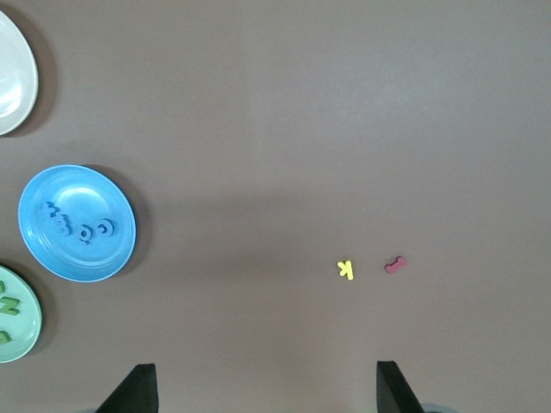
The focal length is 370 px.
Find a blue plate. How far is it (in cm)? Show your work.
Position in the image: (75, 216)
Edge pixels: (19, 223), (134, 223)
Span in the image = 134 − 19 = 115 px
True span ≈ 19.4 cm
Depth = focal length × true span ÷ span in the image = 370 × 19.4 ÷ 115 = 62.4 cm
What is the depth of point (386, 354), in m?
0.665
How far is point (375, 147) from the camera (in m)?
0.577
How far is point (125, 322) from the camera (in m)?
0.681
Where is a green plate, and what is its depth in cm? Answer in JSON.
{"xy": [12, 320], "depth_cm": 68.0}
